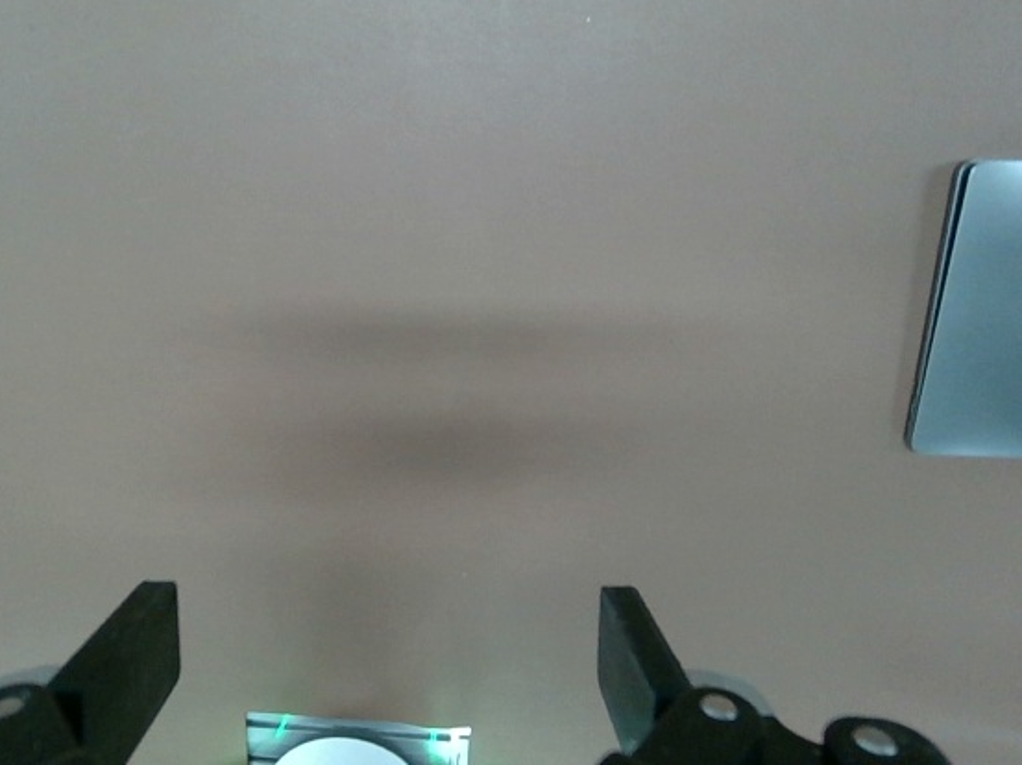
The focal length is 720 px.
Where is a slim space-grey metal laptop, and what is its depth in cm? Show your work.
Location: (967, 309)
Opposite edges: (962, 163), (962, 457)
Size in the image = 457 - 163 = 294 px
Physical size ≈ 21.2 cm
Distance = focal length · physical size / size in the image = 720 · 21.2 / 294 = 51.9 cm
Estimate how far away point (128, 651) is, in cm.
12.6
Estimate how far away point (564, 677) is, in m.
0.589
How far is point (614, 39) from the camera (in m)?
0.465
